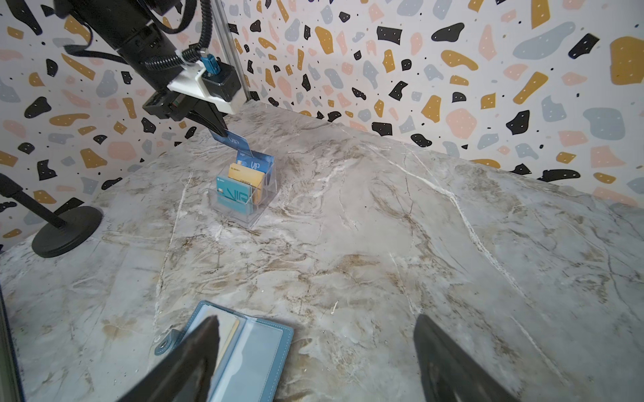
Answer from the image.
side shift to align with the blue VIP card at (x=235, y=141) (m; positive means right) = -0.149
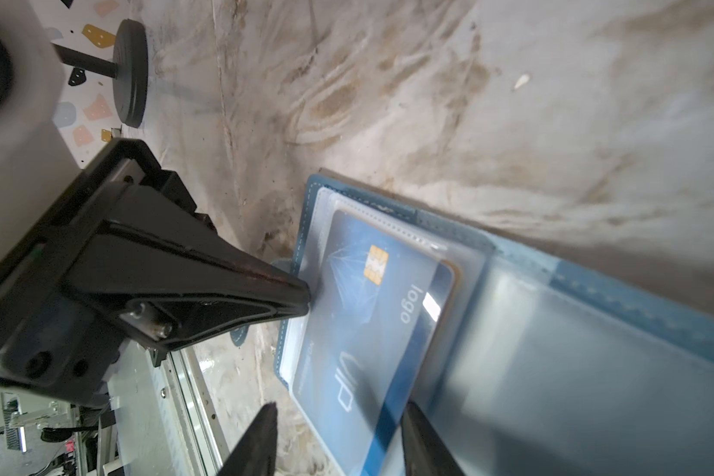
side shift to align with the blue VIP card at (x=384, y=286) (m; positive means right) = +0.015
